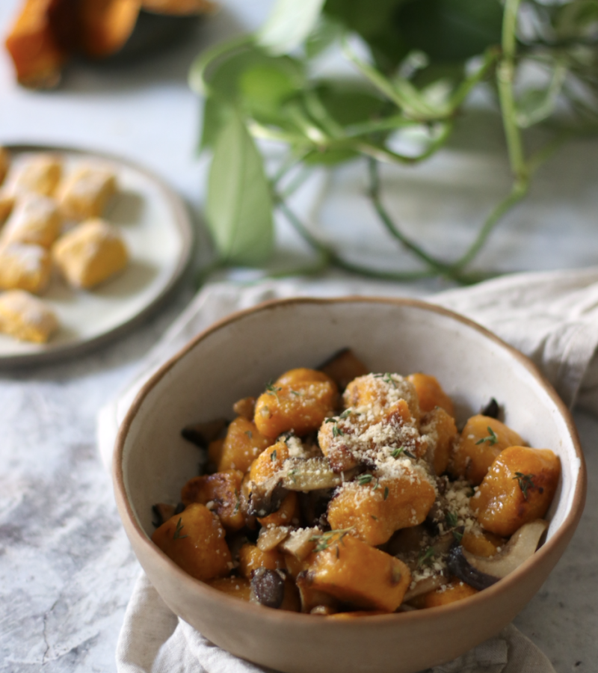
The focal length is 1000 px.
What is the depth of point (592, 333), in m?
0.47
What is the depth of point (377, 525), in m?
0.38
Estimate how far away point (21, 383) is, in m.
0.56
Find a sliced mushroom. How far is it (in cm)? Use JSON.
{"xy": [498, 561], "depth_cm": 38.3}
